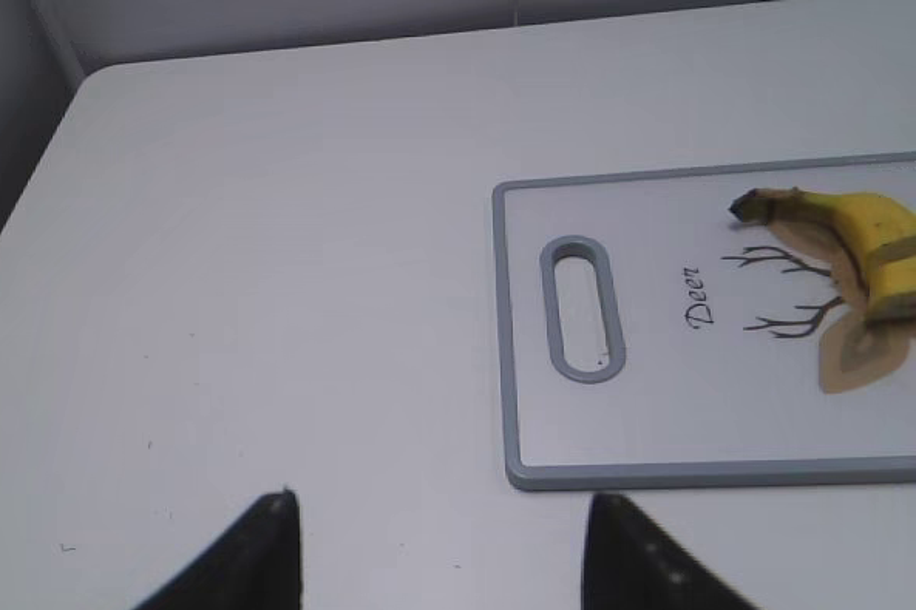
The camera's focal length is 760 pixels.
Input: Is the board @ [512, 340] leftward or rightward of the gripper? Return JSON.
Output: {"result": "right"}
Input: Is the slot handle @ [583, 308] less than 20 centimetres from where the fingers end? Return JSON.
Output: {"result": false}
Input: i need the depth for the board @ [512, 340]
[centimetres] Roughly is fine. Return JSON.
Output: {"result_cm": 42}
